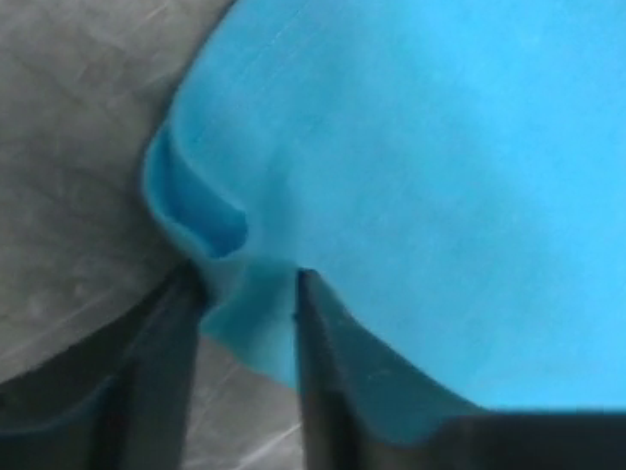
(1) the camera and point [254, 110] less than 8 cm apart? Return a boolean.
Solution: false
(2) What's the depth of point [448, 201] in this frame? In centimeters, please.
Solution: approximately 17.7 cm
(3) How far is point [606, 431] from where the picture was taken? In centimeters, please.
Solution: approximately 3.4 cm
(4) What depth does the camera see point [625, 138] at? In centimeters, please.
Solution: approximately 19.8 cm
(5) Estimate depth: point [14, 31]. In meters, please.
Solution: approximately 0.116 m
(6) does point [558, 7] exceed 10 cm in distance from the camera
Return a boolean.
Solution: true
